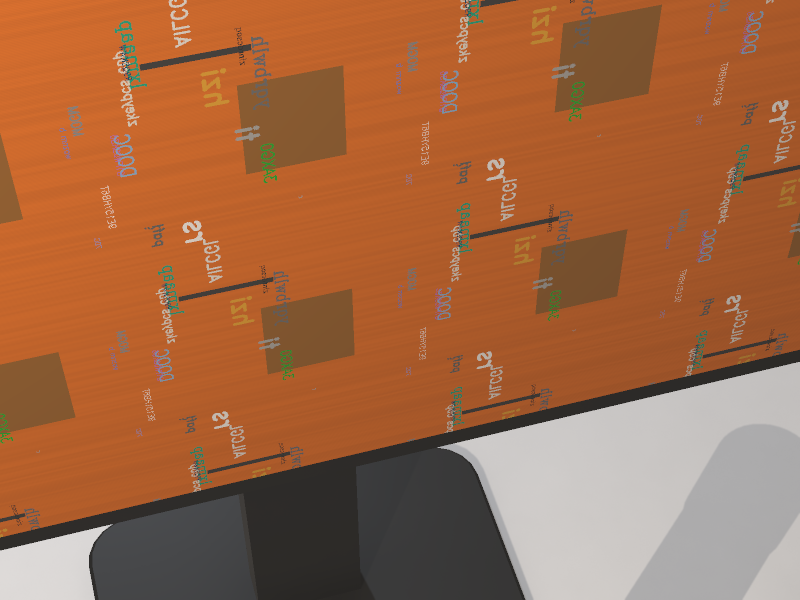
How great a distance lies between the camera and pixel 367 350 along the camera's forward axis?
2.248ft

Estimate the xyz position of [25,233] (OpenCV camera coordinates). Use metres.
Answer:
(-0.135, -0.024, 0.579)

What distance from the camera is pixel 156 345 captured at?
64.4 centimetres

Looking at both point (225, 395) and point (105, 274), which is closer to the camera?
point (105, 274)

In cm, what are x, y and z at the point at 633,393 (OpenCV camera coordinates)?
(11.2, 4.5, 76.8)

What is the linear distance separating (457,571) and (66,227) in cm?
36.0

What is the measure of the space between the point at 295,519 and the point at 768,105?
30.8 cm

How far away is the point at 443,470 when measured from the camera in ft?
2.960

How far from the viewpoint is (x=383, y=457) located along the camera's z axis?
75.0 cm

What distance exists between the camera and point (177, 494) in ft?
2.379

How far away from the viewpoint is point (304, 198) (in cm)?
60.5

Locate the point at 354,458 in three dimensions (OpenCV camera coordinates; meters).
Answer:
(-0.021, 0.074, 0.744)

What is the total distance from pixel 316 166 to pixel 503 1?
9.3 centimetres

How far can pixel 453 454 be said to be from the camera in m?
0.909

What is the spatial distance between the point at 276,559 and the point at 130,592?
0.313 feet

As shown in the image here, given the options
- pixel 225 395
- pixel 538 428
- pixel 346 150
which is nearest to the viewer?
pixel 346 150

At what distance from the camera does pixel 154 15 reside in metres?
0.522

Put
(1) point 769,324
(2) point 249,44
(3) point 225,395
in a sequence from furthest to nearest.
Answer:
(1) point 769,324 → (3) point 225,395 → (2) point 249,44

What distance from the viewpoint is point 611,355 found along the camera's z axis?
73.9cm

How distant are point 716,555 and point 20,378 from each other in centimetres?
41.8

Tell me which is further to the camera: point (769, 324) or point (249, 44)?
point (769, 324)

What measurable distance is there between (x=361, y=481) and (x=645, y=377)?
0.205 meters

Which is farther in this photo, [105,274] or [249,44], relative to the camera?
[105,274]
